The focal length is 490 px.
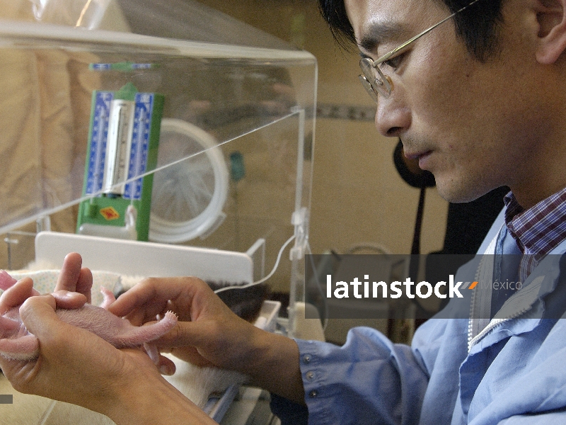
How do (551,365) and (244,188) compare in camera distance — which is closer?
(551,365)

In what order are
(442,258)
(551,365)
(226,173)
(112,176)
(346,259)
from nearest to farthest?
(551,365), (112,176), (226,173), (442,258), (346,259)

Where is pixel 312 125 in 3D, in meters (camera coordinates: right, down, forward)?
(0.08, -0.24, 1.33)

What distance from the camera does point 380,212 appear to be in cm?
266

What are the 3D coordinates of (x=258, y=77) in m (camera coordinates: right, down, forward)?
(-0.05, -0.28, 1.04)

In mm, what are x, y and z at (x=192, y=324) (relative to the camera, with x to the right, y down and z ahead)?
(-146, 179, 786)

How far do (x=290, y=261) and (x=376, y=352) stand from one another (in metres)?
0.36

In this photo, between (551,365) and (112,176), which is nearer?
(551,365)

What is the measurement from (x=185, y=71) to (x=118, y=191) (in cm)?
36

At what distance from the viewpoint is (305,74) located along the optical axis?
4.04 feet

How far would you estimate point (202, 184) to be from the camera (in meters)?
1.24

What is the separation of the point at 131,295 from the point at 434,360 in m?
0.59

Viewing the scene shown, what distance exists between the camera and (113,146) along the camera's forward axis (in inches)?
37.8

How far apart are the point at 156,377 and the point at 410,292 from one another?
2117 mm

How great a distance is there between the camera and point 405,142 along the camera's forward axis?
2.46 ft

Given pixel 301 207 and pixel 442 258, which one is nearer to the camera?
pixel 301 207

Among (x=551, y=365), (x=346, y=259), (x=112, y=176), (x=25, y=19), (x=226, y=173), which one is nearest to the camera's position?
(x=551, y=365)

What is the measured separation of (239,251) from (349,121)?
5.10ft

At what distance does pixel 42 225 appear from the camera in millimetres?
971

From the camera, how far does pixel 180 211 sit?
4.05ft

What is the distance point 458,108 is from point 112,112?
616 mm

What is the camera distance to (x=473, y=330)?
0.87 metres

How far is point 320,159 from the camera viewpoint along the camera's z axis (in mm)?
2598
